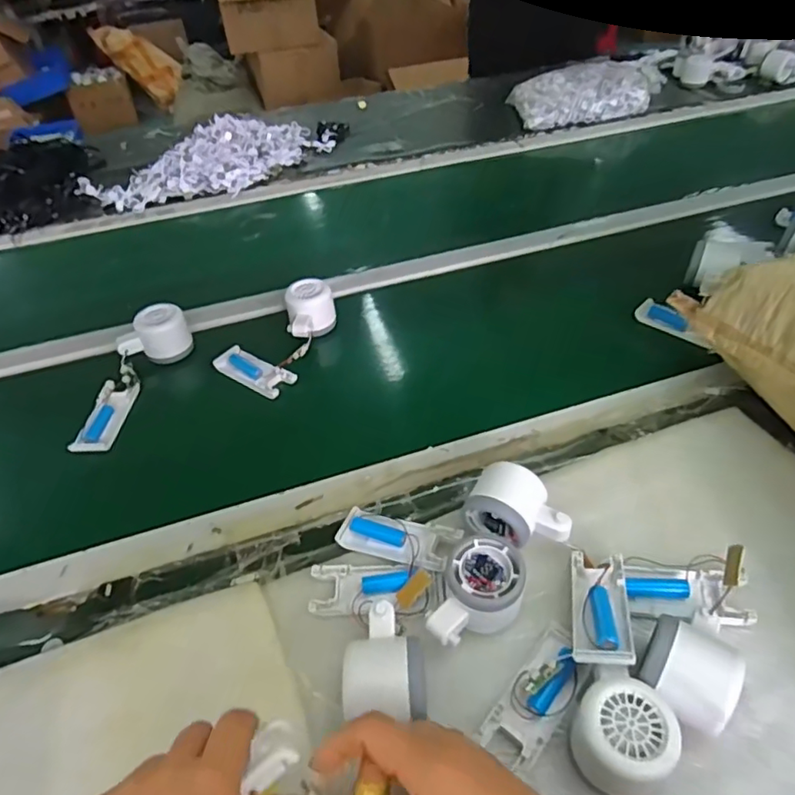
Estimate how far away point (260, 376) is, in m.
0.665
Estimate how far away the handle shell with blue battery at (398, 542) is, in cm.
49.1
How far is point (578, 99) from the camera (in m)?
1.155
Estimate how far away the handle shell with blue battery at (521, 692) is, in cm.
39.5
